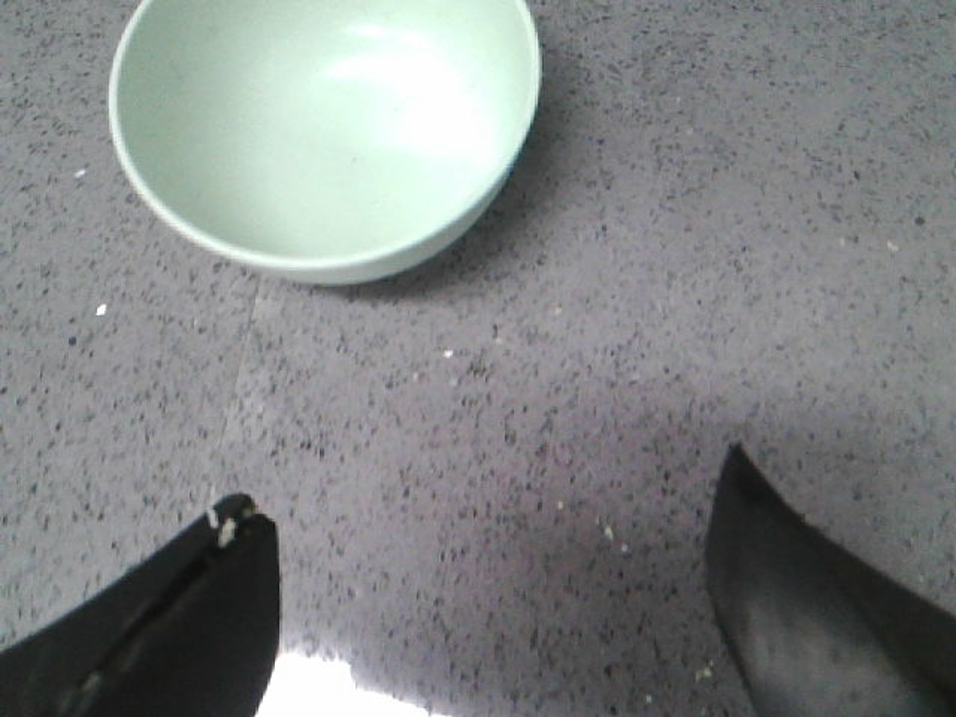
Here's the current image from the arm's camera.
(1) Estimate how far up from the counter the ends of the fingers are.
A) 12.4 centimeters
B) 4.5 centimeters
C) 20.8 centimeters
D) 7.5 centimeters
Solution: A
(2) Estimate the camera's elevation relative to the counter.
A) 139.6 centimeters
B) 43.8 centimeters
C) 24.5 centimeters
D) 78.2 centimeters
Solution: C
